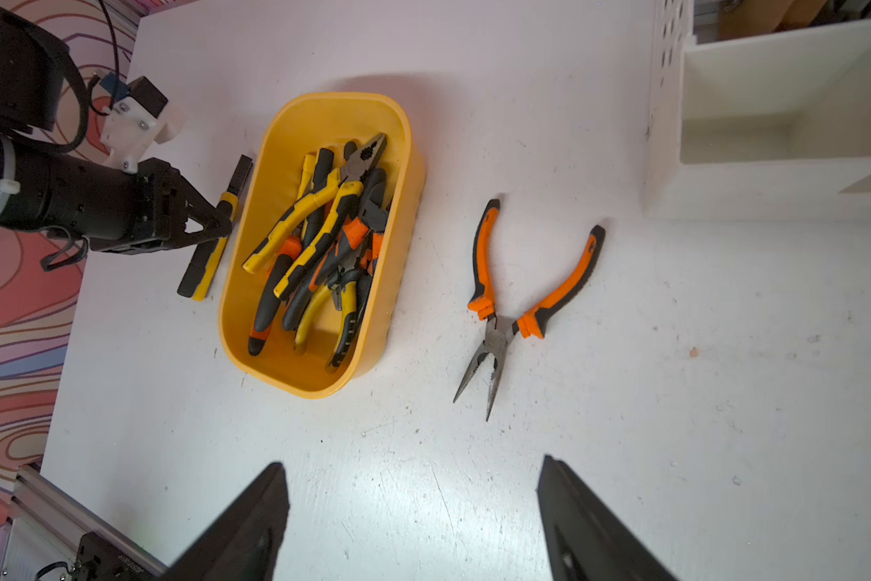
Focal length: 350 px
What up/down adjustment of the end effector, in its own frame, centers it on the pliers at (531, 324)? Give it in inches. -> 2.4 in down.
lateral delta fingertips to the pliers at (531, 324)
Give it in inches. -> 3.2 in right.
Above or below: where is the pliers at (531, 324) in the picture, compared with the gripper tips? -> Above.
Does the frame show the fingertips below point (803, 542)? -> No.
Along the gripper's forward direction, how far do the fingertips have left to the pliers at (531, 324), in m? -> 0.167 m.
